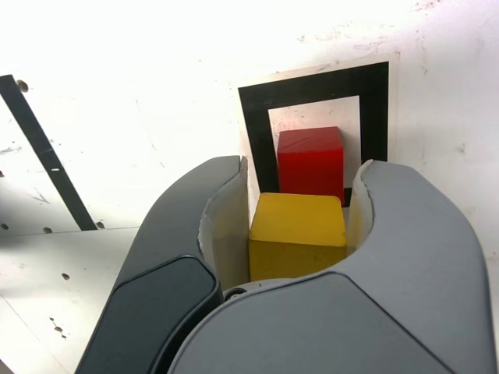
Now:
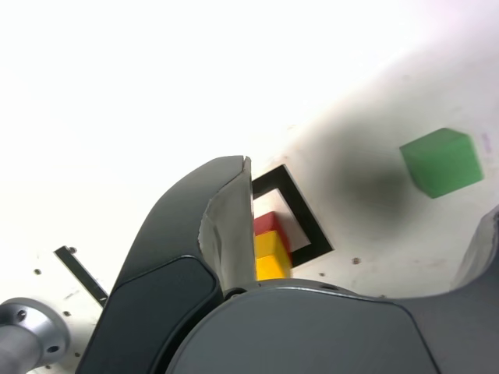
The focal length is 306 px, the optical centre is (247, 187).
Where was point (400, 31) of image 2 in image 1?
out of view
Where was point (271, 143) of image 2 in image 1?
[387, 21]
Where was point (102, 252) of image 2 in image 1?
[69, 104]
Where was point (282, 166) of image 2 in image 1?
[385, 64]
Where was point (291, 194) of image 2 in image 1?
[374, 112]
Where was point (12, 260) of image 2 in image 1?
out of view
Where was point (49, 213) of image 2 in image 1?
out of view
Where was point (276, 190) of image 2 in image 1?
[355, 98]
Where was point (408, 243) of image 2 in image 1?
[478, 225]
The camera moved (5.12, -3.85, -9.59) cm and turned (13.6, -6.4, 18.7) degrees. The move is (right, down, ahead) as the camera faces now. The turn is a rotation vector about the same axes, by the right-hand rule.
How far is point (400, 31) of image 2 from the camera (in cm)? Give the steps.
Match in image 1: out of view, so can't triangulate
Depth ≈ 24.3 cm
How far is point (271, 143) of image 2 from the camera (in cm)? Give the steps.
Match in image 1: (387, 21)
Lens distortion: small
With the camera's turn undone = (387, 21) rotated by (-13.6, 6.4, -18.7) degrees = (365, 62)
Parallax in x = 365 - 271 = 94 px
Pixels from centre = 365 - 247 = 118 px
Depth = (focal length × move right - pixels from centre × move ahead) / parallax = (306 × 5.12 - 118 × (-9.59)) / 94 = (1566.72 - (-1131.62)) / 94 = 2698.34 / 94 = 28.7 cm
